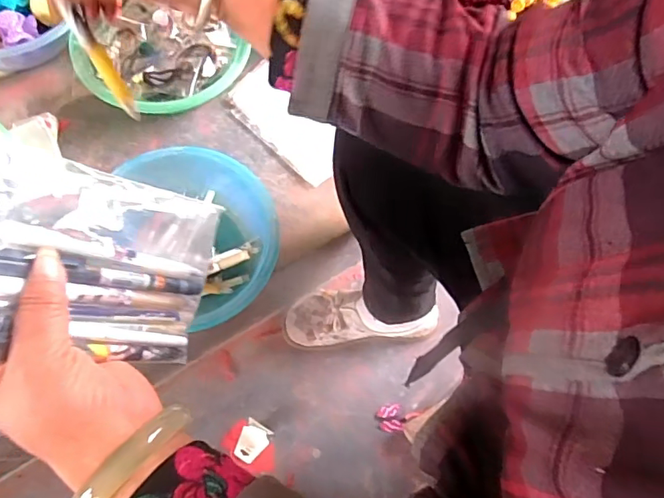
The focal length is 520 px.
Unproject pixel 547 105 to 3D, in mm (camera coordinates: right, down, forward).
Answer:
(120, -81, 310)

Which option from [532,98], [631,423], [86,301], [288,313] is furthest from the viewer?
[288,313]

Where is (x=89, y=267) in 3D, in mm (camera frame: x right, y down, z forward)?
(-136, 10, 273)

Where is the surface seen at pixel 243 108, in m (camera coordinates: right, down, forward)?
(-0.129, -0.198, 0.724)

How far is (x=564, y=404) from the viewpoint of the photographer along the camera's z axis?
0.252 m

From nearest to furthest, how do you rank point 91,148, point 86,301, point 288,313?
point 86,301
point 91,148
point 288,313

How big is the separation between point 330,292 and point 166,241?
49.7 centimetres

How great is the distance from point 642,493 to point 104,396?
0.226 m

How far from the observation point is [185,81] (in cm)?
66.5

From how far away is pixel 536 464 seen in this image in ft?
0.803

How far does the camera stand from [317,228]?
0.677 m

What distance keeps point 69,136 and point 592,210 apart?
2.139 ft

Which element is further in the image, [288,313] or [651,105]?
[288,313]

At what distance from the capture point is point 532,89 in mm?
311

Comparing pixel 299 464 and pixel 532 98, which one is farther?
pixel 299 464

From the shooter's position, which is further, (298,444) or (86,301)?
(298,444)

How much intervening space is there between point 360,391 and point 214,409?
223mm

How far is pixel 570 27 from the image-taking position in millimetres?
290

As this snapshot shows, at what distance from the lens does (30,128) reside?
0.643 m

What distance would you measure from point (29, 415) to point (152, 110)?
51.0cm

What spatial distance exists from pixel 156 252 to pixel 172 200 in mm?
35

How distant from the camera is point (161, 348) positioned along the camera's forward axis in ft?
1.039

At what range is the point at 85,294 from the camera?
271mm
